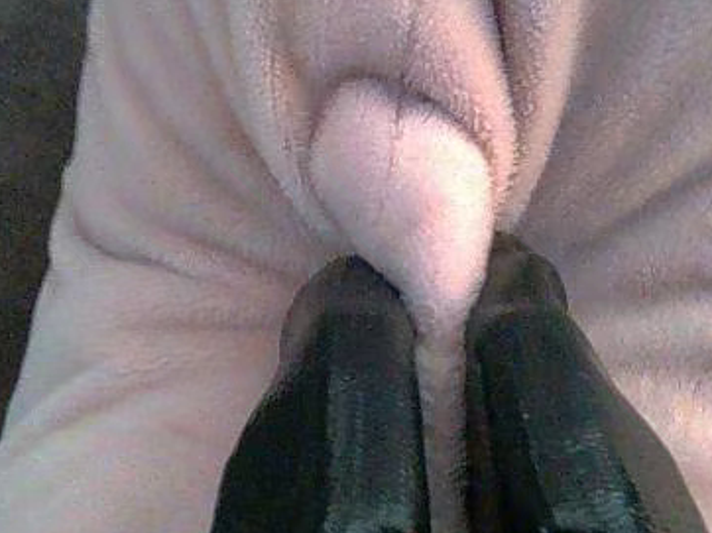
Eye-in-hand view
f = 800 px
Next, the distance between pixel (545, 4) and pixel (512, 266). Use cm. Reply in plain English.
Pixel (512, 266) lies at a distance from pixel (545, 4) of about 2.8 cm.
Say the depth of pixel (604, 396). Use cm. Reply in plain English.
From the lens, pixel (604, 396) is about 6.6 cm away.
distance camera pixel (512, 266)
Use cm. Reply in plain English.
In this image, the depth of pixel (512, 266) is roughly 8.7 cm.
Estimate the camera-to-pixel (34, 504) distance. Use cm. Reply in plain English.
Along the camera's viewing axis, pixel (34, 504) is 10.6 cm out.
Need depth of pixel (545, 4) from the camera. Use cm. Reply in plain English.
Looking through the camera, pixel (545, 4) is about 8.1 cm away.
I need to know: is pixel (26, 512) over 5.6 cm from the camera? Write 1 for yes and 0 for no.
1
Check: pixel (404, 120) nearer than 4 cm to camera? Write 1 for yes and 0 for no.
0
